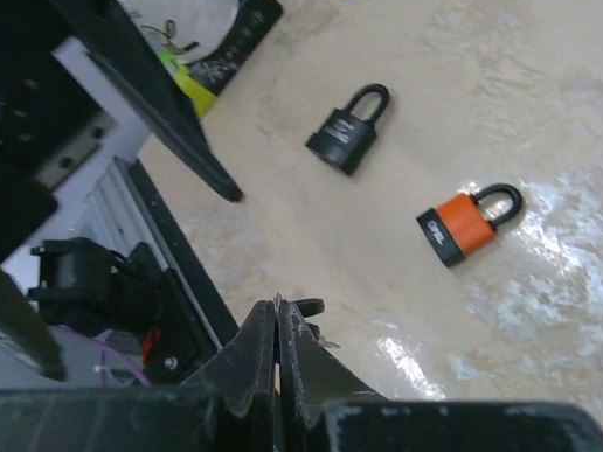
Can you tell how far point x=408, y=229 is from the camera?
About 39.1 cm.

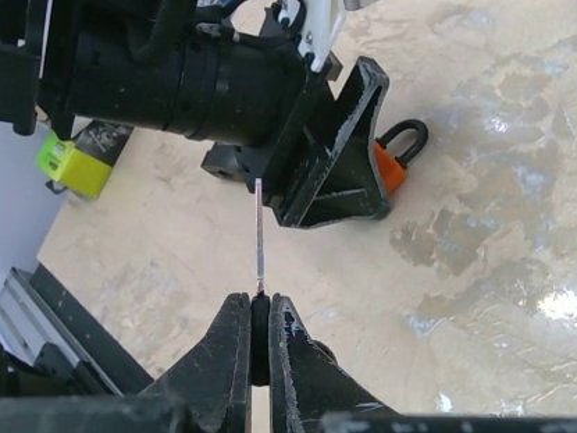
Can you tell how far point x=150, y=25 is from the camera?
About 23.3 cm.

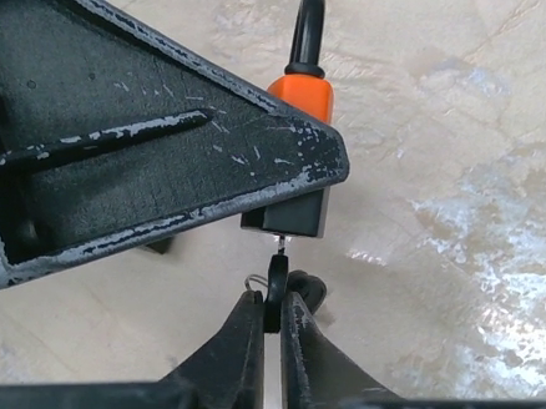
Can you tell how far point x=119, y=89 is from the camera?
About 11.1 cm.

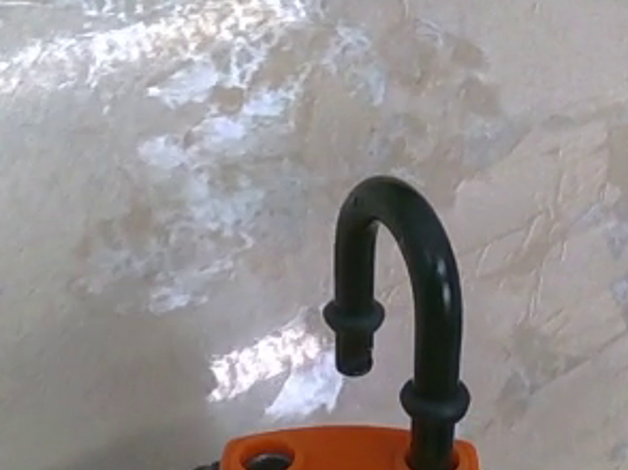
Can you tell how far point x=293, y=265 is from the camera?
About 21.1 cm.

